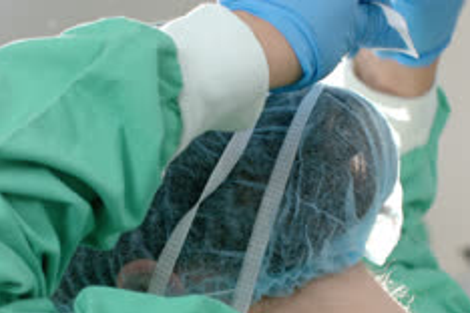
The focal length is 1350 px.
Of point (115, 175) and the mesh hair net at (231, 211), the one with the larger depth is the mesh hair net at (231, 211).
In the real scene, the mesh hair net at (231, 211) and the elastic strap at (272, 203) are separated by 31 mm, point to point.
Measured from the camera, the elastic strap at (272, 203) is 1010 mm away.
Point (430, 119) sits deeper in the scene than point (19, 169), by 498 mm.
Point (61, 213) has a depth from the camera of 890 mm.
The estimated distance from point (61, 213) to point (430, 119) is 588 mm.
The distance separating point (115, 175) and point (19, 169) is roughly 64 mm.
